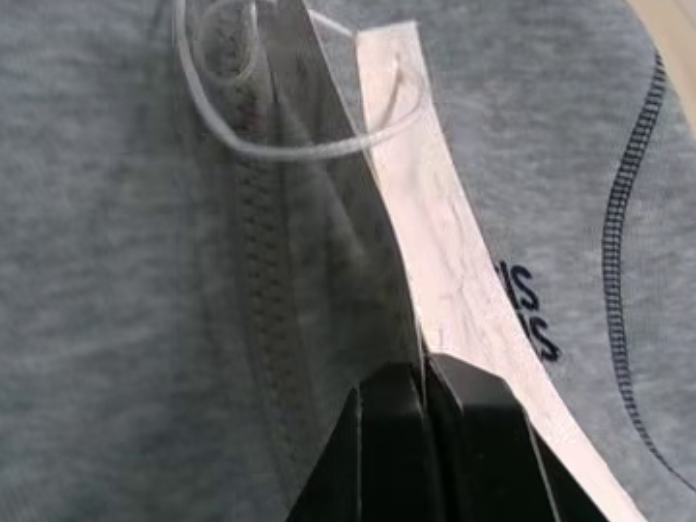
Comparing how far point x=89, y=430 and point x=289, y=341 are from the camera, the farther is point x=289, y=341.
Comparing how far point x=70, y=91 and point x=536, y=2 are from the camera, the farther is point x=536, y=2.
Point x=122, y=397 lies at roughly 9 centimetres from the camera.
In camera coordinates, point x=68, y=459 has a depth of 8 centimetres.
The straight-line distance between point x=289, y=341 and point x=70, y=91 is 4 centimetres.
Going straight from point x=89, y=430 to point x=536, y=2 covers 14 centimetres.
Measured from the camera, point x=147, y=281 is 10 centimetres away.
